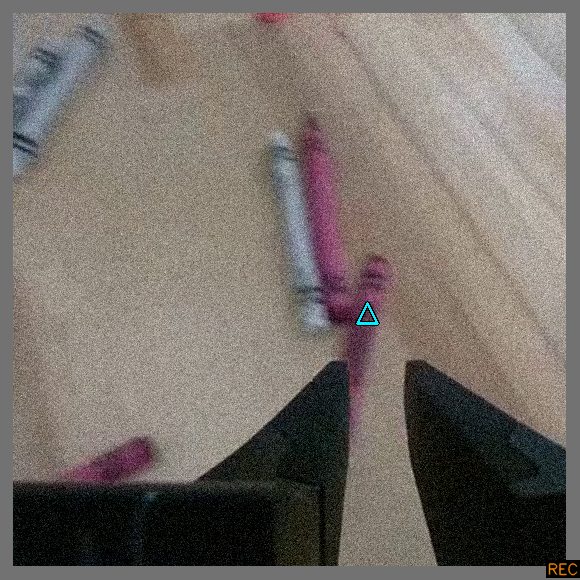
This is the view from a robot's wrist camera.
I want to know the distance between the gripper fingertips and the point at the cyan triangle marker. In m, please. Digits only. 0.062
